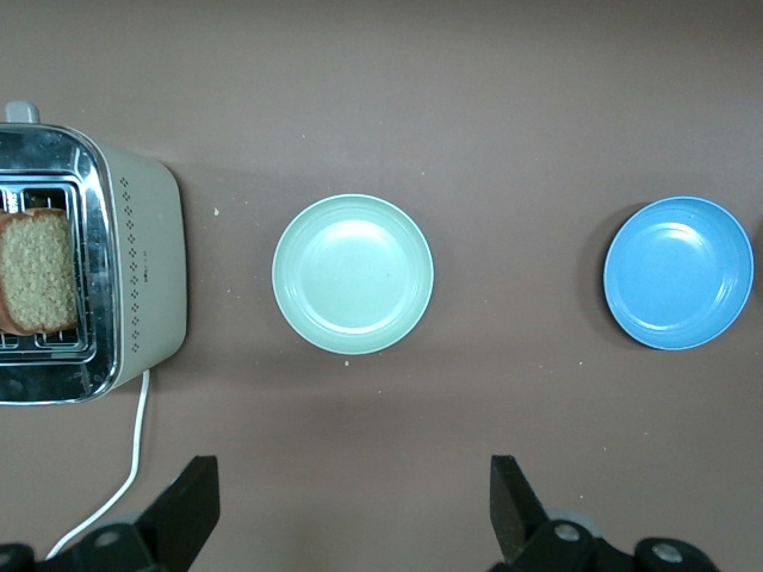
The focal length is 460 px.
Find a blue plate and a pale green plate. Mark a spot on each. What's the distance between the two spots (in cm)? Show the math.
Blue plate: pixel (678, 272), depth ≈ 60.6 cm
Pale green plate: pixel (354, 274), depth ≈ 58.8 cm
Offset in the image plane ≈ 42.7 cm
Depth offset = 60.6 − 58.8 = 1.8 cm
Straight-line distance = √(offset in the image plane² + depth offset²) = √(42.7² + 1.8²) = 42.7 cm
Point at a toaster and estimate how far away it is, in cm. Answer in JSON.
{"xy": [144, 287], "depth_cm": 46.3}
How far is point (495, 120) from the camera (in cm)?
58.3
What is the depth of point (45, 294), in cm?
39.4
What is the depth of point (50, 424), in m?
0.598
